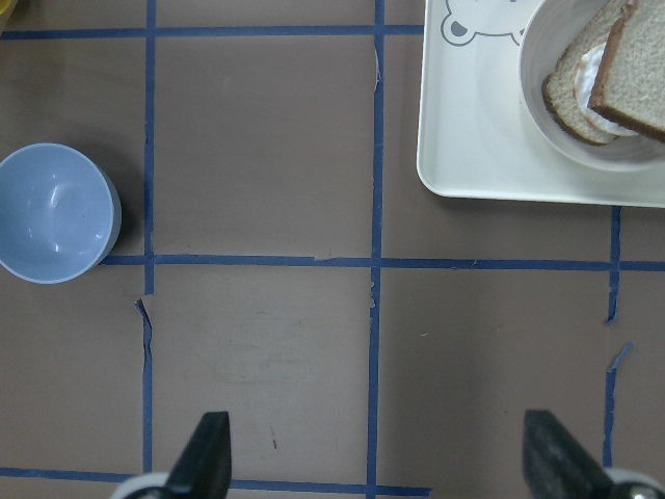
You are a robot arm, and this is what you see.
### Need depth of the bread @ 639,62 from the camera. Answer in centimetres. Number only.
43.6

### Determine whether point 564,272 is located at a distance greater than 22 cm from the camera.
Yes

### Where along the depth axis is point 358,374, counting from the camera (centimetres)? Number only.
50.1

